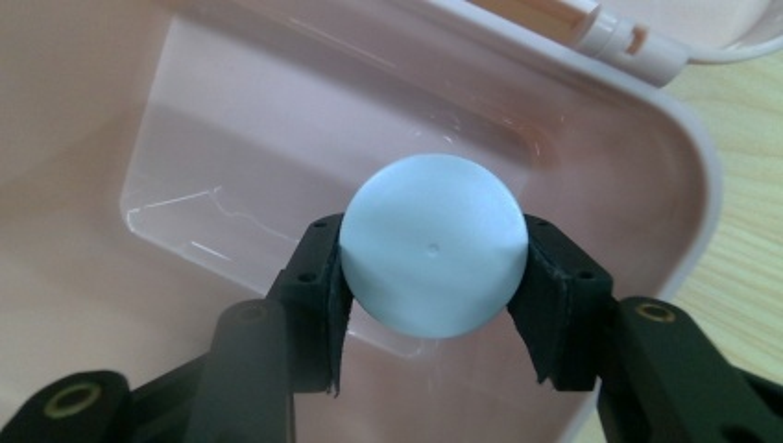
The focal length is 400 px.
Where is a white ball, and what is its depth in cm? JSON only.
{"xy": [433, 231], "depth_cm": 8.4}
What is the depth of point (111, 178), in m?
0.22
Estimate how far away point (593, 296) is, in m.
0.07
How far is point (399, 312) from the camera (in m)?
0.09
